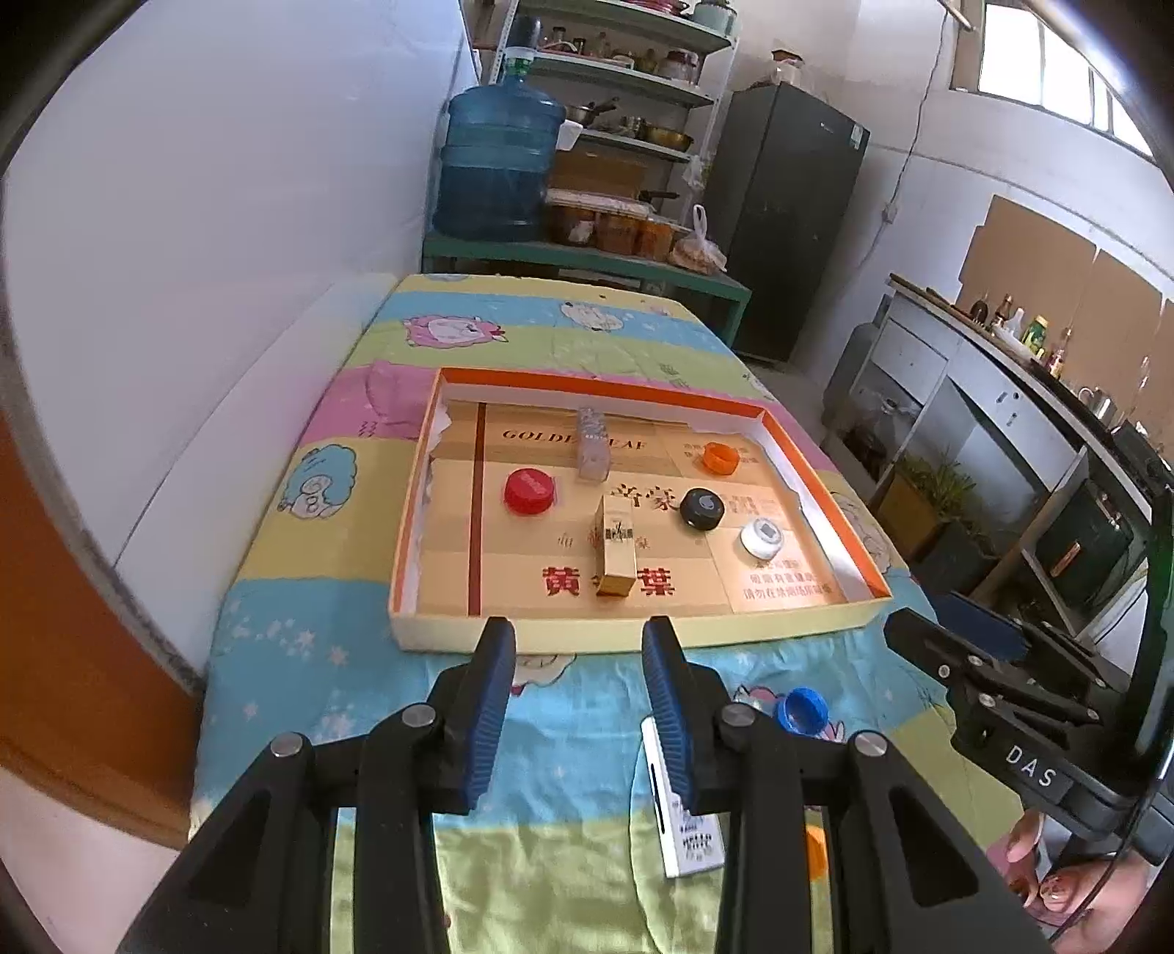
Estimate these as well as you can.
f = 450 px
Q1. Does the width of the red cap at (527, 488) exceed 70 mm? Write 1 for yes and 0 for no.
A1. 0

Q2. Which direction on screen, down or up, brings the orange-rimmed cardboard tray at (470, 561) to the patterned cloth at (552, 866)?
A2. down

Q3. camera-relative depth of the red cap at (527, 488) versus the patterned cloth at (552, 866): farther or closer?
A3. farther

